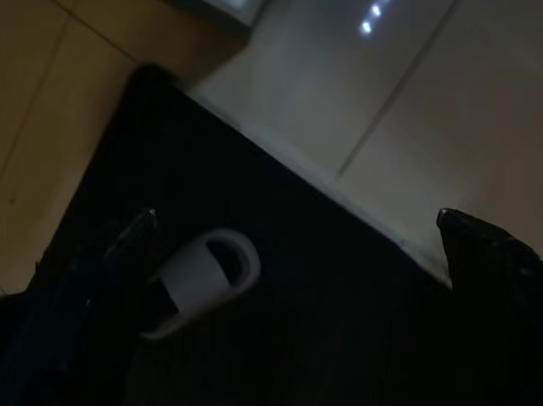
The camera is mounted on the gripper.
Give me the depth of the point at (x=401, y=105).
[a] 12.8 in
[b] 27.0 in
b
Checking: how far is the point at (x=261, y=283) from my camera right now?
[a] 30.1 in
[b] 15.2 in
a
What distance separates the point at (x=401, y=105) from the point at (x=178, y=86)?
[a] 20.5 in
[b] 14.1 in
b
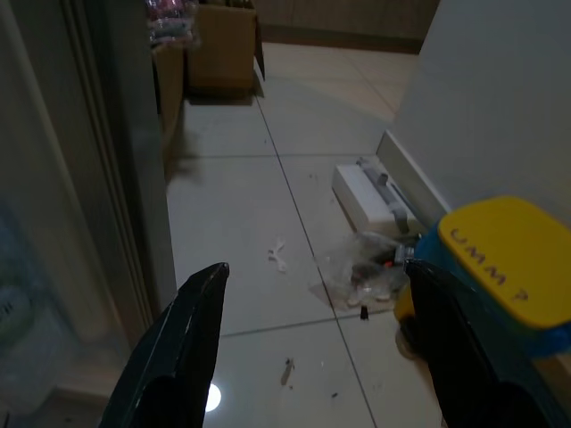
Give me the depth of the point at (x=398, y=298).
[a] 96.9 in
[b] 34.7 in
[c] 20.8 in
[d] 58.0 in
b
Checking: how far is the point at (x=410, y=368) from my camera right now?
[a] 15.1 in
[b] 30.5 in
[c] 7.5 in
b
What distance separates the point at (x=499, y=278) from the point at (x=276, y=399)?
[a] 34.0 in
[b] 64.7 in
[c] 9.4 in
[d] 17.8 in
d
